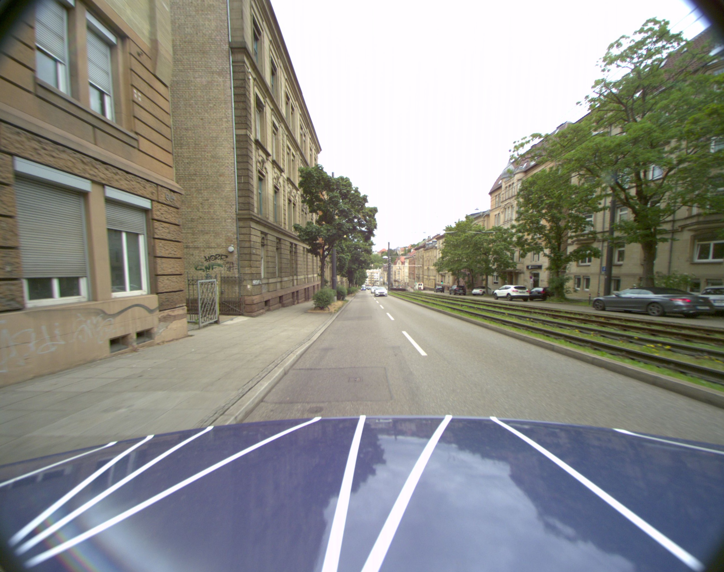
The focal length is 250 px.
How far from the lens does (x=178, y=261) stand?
698 cm

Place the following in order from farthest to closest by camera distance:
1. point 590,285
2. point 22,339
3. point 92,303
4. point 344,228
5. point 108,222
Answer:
1. point 590,285
2. point 344,228
3. point 108,222
4. point 92,303
5. point 22,339

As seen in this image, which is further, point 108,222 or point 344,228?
point 344,228

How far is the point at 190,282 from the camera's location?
961 cm

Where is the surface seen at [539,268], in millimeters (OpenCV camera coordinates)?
(23328, -2688, 33621)

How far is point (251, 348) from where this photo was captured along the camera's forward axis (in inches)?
263

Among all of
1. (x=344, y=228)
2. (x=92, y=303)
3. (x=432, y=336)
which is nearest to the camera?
(x=92, y=303)

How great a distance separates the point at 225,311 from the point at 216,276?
2.40 m

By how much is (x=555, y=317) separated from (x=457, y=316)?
469cm

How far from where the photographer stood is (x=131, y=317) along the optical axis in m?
5.55

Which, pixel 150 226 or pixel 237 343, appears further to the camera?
pixel 237 343

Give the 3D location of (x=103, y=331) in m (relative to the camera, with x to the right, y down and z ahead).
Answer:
(-5.06, 0.83, 4.94)

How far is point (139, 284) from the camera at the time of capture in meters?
5.99

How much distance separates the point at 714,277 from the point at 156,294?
3032cm

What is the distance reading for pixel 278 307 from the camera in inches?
592

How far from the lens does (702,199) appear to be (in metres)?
14.1

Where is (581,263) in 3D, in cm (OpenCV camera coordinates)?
(2376, -276, 2765)

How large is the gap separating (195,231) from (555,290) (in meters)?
27.9

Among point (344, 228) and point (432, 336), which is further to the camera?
point (344, 228)

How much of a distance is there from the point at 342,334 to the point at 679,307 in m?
14.7

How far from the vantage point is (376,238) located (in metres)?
15.5

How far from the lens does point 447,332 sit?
8.86 meters

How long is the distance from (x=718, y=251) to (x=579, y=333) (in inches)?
914
